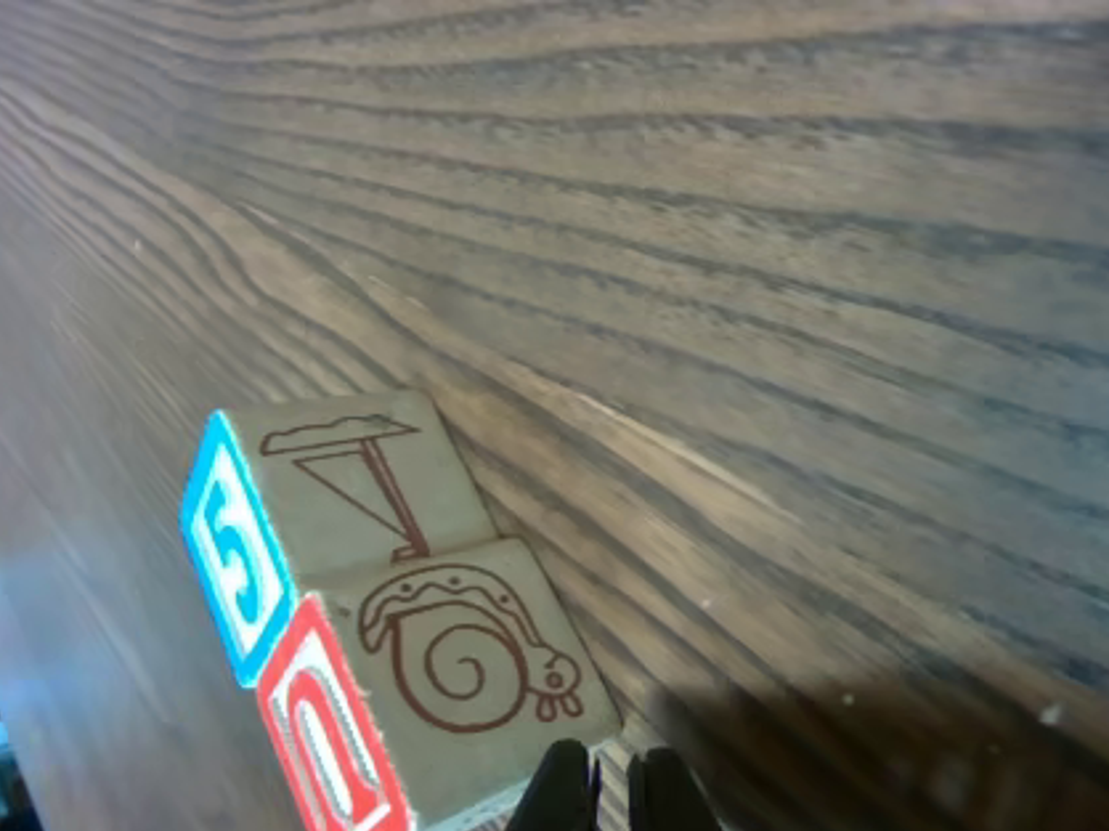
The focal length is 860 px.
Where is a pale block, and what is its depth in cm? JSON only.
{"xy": [428, 678], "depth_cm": 10.1}
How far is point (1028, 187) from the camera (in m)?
0.066
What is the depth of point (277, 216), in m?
0.159
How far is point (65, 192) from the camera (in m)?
0.260
